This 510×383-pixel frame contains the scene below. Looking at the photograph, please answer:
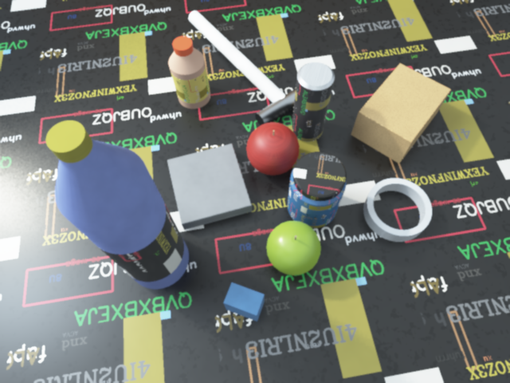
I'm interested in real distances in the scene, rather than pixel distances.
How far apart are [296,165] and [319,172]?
0.032 metres

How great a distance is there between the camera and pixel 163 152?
2.204ft

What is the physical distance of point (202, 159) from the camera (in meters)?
0.636

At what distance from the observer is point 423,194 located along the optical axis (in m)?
0.600

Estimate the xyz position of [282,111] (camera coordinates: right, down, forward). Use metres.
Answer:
(0.047, -0.136, 0.683)

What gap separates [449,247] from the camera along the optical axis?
1.925 feet

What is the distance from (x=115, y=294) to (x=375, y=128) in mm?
459

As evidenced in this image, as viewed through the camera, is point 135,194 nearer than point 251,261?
Yes

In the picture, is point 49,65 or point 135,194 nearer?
point 135,194

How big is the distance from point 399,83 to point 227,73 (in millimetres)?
306

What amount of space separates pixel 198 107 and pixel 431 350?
521 mm

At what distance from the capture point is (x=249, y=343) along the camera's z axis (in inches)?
20.95

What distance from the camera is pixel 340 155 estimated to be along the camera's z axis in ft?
2.174

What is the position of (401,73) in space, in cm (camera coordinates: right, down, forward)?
(24.1, -19.5, 66.0)

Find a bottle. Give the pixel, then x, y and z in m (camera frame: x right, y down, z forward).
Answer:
[189,74], at (-0.105, -0.186, 0.638)

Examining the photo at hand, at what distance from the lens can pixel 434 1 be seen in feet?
2.717

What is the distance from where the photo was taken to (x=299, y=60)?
761 millimetres

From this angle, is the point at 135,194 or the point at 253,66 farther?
the point at 253,66
